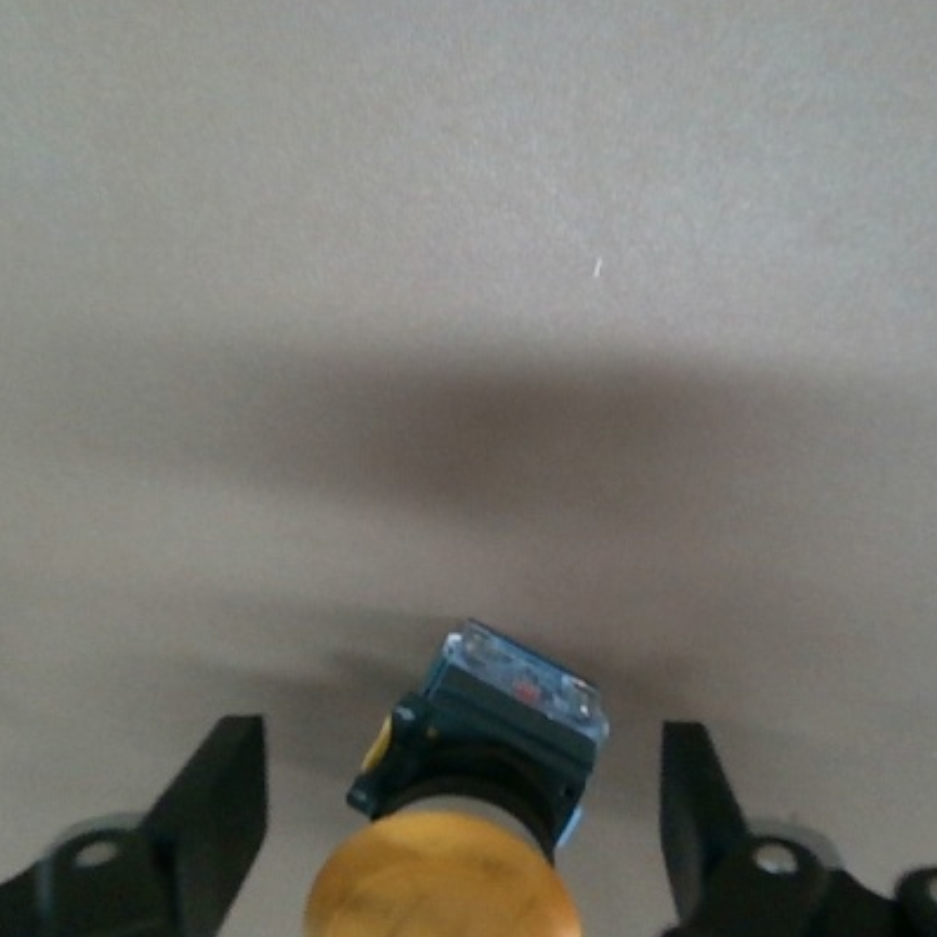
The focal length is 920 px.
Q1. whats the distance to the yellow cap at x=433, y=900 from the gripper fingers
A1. 0.05 m in a straight line.

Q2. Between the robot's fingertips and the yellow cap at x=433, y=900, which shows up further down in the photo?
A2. In the photo, the yellow cap at x=433, y=900 appears further down.

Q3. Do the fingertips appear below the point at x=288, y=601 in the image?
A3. Yes.

